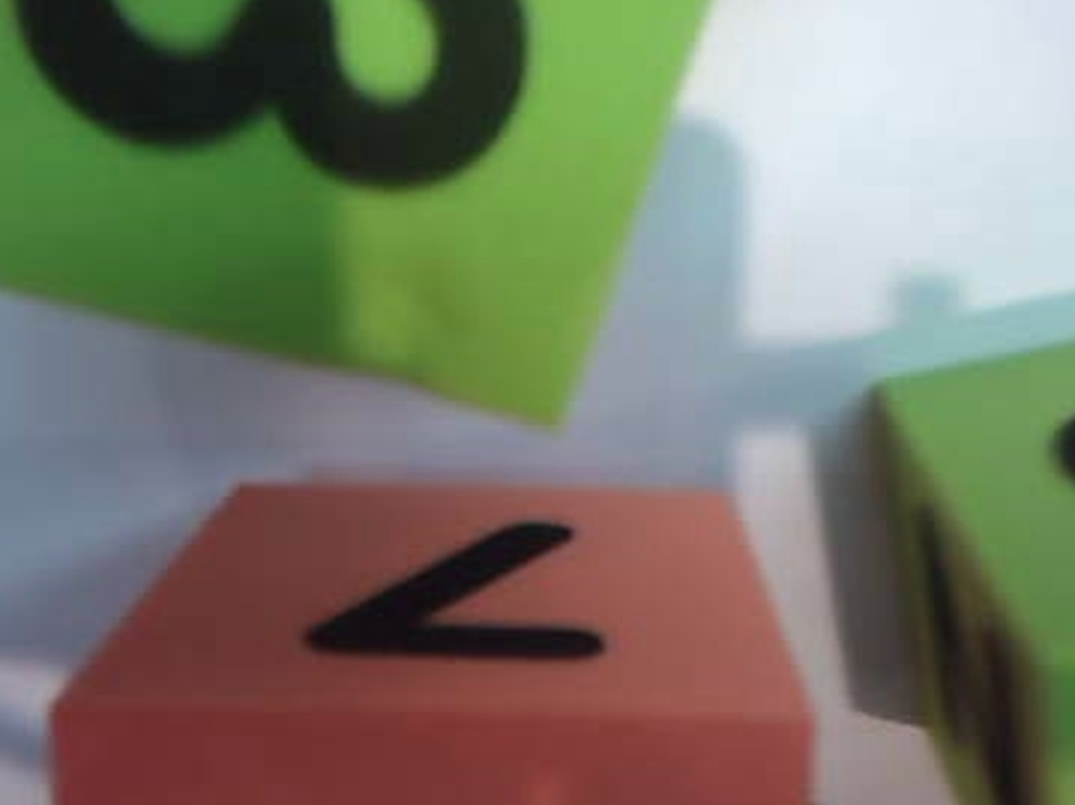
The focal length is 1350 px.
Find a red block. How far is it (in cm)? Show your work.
Pixel: (447, 752)
Edges: (55, 755), (806, 755)
Apparent size = 806 - 55 = 751 px
True size: about 4.7 cm
Depth = focal length * true size / apparent size = 1350 * 4.7 / 751 = 8.4 cm
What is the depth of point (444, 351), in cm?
9.5
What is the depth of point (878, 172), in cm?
14.6
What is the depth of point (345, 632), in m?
0.10
